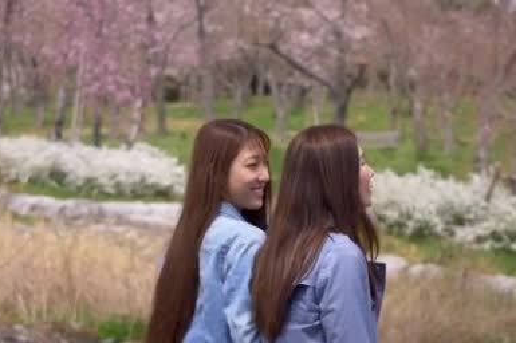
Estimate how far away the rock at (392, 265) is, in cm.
877.3
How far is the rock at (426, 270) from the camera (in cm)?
861.7
